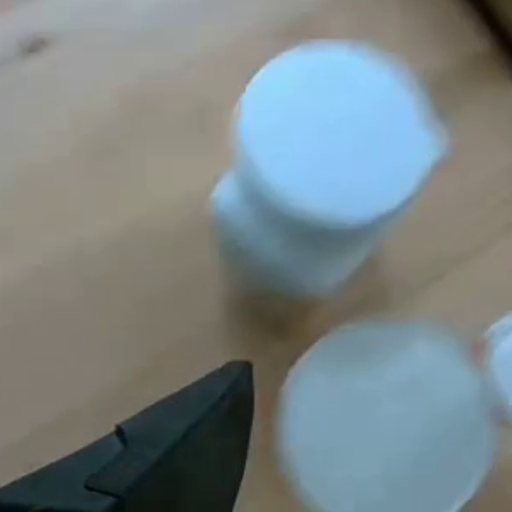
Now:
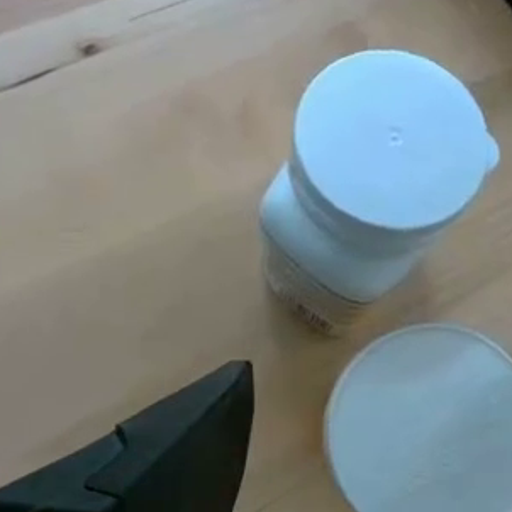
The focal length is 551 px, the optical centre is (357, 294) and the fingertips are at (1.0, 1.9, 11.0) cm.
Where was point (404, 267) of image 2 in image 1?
[351, 261]
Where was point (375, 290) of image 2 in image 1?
[325, 285]
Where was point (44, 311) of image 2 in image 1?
[2, 314]
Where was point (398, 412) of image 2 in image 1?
[348, 405]
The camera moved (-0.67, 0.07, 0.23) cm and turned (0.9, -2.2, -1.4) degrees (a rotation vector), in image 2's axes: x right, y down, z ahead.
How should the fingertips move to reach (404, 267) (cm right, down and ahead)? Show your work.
Same point in image 1: (351, 261)
Lens distortion: small
Corrected for the turn = (351, 261) rotated by (-0.9, 2.2, 1.4) degrees = (373, 270)
Parallax in x = 373 - 404 = -31 px
Pixels from centre = 373 - 357 = 16 px
Depth = (focal length * move right - pixels from centre * move ahead) / parallax = (551 * (-0.67) - 16 * 0.23) / (-31) = (-369.17 - 3.68) / (-31) = -372.85 / (-31) = 12.0 cm
Right of the camera = (x - centre x) * depth / focal length = (404 - 357) * 12.0 / 551 = 1.0 cm
Down from the camera = (y - centre y) * depth / focal length = (267 - 294) * 12.0 / 551 = -0.6 cm
From the fingertips = (right, down, depth) - fingertips = (1.0, -0.6, 12.0) - (1.0, 1.9, 11.0) = (0.0, -2.5, 1.0) cm
Between the fingers? no
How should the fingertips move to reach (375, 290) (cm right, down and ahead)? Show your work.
Same point in image 1: (325, 285)
Lens distortion: small
Corrected for the turn = (325, 285) rotated by (-0.9, 2.2, 1.4) degrees = (346, 293)
Parallax in x = 346 - 375 = -29 px
Pixels from centre = 346 - 357 = -11 px
Depth = (focal length * move right - pixels from centre * move ahead) / parallax = (551 * (-0.67) - (-11) * 0.23) / (-29) = (-369.17 - (-2.53)) / (-29) = -366.64 / (-29) = 12.6 cm
Right of the camera = (x - centre x) * depth / focal length = (375 - 357) * 12.6 / 551 = 0.4 cm
Down from the camera = (y - centre y) * depth / focal length = (290 - 294) * 12.6 / 551 = -0.1 cm
From the fingertips = (right, down, depth) - fingertips = (0.4, -0.1, 12.6) - (1.0, 1.9, 11.0) = (-0.6, -2.0, 1.6) cm
Between the fingers? no
